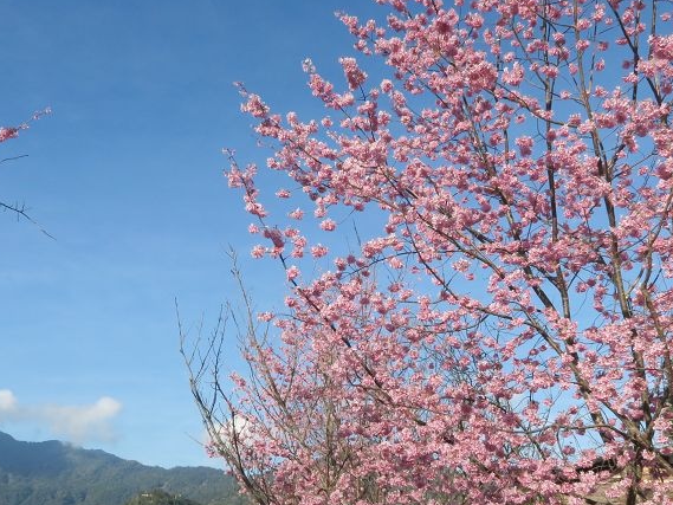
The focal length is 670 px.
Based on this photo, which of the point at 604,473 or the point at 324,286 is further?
the point at 324,286

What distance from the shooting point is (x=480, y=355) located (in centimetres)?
917

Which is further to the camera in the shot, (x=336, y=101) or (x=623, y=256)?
(x=336, y=101)

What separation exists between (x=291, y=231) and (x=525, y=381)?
12.0 feet

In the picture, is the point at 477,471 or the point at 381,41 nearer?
the point at 477,471

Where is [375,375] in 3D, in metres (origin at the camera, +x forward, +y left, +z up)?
(8.65, -0.51, -1.60)

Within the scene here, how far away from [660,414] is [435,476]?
3.42 meters

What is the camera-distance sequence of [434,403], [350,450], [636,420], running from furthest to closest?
[350,450] > [434,403] > [636,420]

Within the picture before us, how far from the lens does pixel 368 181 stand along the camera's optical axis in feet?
28.1

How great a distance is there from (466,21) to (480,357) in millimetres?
4635

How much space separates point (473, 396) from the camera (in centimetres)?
815

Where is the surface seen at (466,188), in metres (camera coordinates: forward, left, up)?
(8.63, -1.66, 0.80)

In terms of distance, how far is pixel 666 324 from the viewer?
685 centimetres

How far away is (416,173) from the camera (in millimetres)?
8680

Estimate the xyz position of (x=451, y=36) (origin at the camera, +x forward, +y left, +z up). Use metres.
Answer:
(9.30, -1.55, 2.91)

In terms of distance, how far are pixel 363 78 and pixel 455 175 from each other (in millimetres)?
1884

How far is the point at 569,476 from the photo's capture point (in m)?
7.25

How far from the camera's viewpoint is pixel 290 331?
47.9ft

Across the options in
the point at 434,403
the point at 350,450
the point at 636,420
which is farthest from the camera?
the point at 350,450

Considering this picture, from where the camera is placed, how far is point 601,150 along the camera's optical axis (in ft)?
25.9

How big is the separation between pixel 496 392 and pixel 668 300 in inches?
90.3

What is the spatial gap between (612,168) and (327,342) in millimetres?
5533

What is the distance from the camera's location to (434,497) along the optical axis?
38.4 ft
